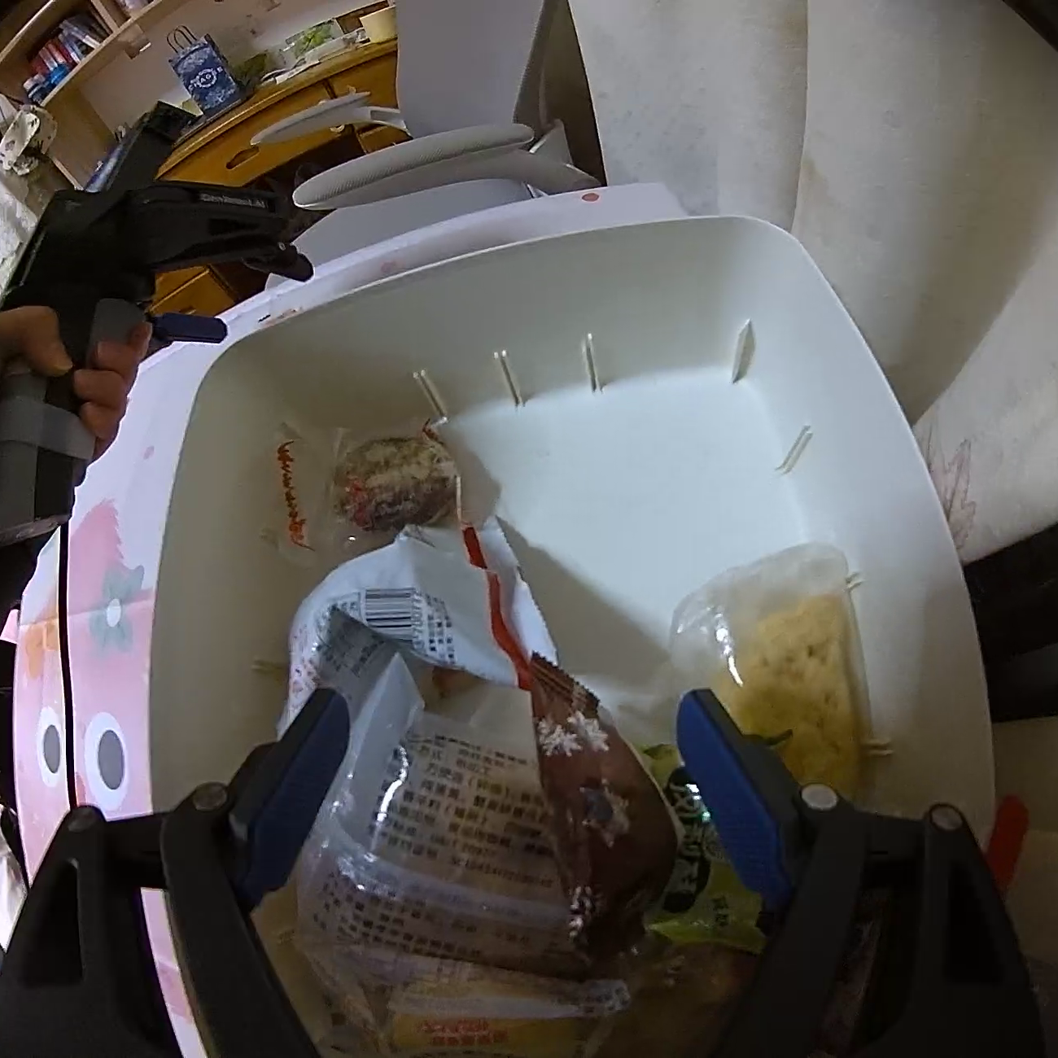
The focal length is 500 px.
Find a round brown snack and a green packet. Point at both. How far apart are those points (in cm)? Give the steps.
Round brown snack: at (391, 480), depth ≈ 19.9 cm
Green packet: at (697, 862), depth ≈ 11.5 cm
Difference across the image ≈ 15.6 cm
Depth difference = 19.9 - 11.5 = 8.4 cm
Total distance = √(difference across the image² + depth difference²) = √(15.6² + 8.4²) = 17.7 cm
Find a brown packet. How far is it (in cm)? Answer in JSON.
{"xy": [607, 814], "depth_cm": 10.3}
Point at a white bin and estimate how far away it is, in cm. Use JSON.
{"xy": [673, 228], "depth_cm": 14.7}
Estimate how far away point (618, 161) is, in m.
0.361
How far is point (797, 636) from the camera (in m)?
0.146
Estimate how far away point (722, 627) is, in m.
0.154
